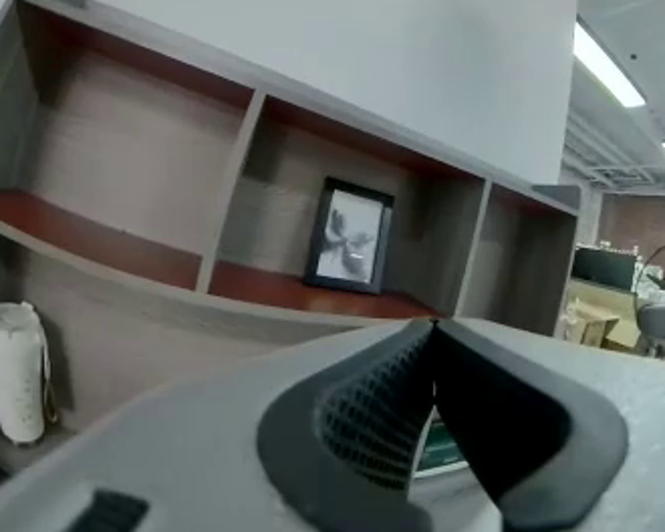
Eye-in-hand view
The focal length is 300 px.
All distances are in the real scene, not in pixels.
how far point (295, 256) from point (450, 277) -> ~224 mm
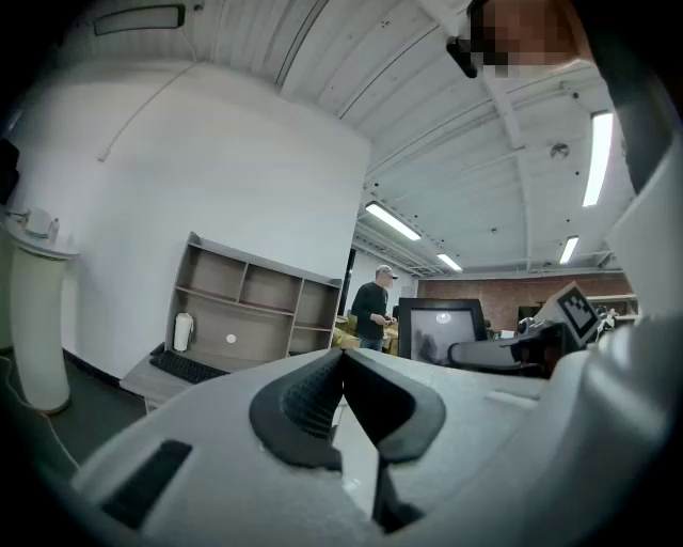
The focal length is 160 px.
how far point (490, 237) from point (443, 201) -> ~1567 mm
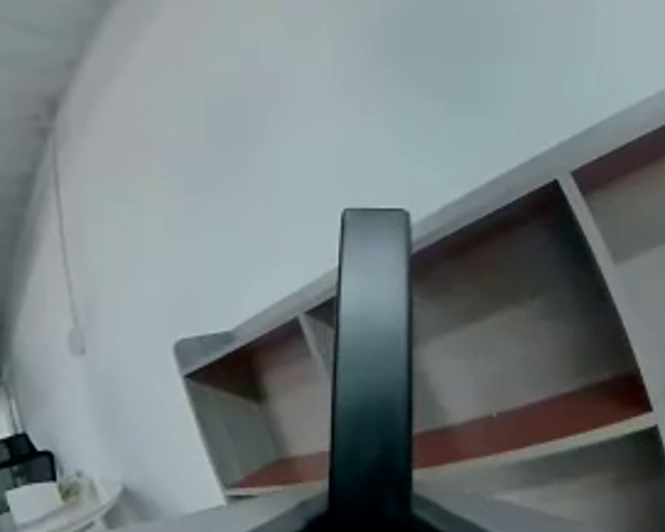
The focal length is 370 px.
how far point (123, 236) from point (398, 28) -> ~948 mm
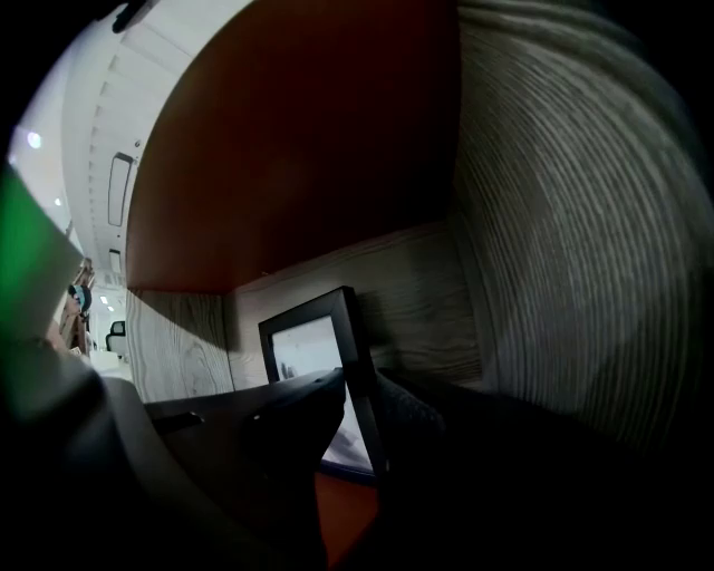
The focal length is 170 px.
how far point (414, 251) from point (348, 165) -> ~76 mm
